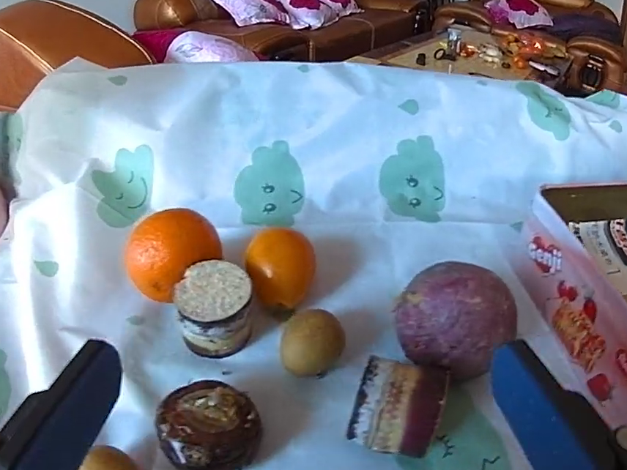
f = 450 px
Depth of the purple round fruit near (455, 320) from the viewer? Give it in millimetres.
The purple round fruit near (455, 320) sits about 154 mm away.
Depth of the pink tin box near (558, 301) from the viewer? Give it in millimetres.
The pink tin box near (558, 301) sits about 189 mm away.
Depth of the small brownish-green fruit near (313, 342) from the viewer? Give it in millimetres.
The small brownish-green fruit near (313, 342) sits about 173 mm away.
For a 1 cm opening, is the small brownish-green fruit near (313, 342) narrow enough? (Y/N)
N
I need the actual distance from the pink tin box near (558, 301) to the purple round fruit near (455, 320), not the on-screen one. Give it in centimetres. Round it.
They're about 8 cm apart.
